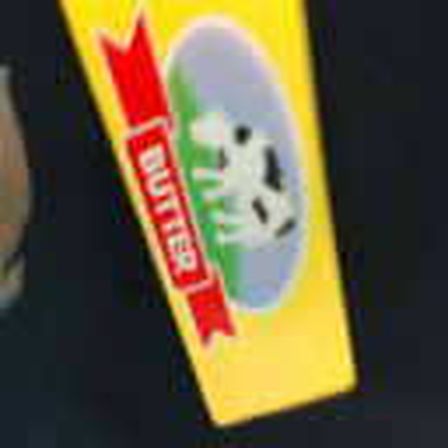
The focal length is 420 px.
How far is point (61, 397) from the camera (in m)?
0.126
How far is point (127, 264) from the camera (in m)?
0.113
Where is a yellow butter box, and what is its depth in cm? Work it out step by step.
Position in the image: (208, 106)
Edges: (140, 217), (319, 157)
Size in the image = √((319 - 140)² + (217 - 157)²) = 189 px
True size ≈ 3.3 cm
Depth = focal length · true size / size in the image = 420 · 3.3 / 189 = 7.3 cm
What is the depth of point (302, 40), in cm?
6.6
